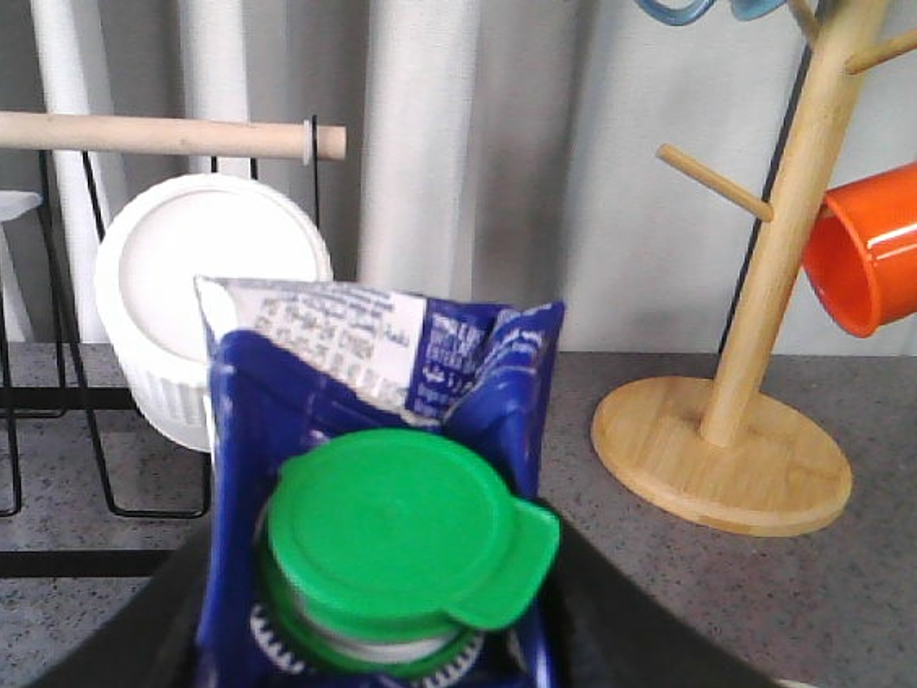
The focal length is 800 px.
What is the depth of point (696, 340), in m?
0.532
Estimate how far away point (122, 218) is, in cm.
25.8
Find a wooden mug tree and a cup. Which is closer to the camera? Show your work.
Wooden mug tree: at (724, 456), depth ~ 41.6 cm
Cup: at (860, 251), depth ~ 34.7 cm
Comparison: 34.7 < 41.6
Closer: cup
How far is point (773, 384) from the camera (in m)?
0.502
